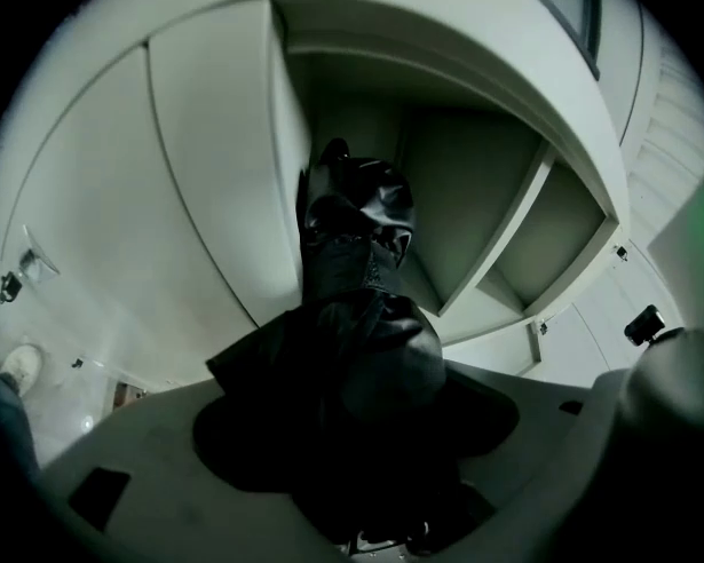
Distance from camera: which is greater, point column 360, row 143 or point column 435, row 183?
Point column 360, row 143
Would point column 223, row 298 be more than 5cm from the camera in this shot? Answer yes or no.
Yes
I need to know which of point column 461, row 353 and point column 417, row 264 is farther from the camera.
Point column 417, row 264
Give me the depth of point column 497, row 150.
11.9cm
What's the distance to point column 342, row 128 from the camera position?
30.2cm
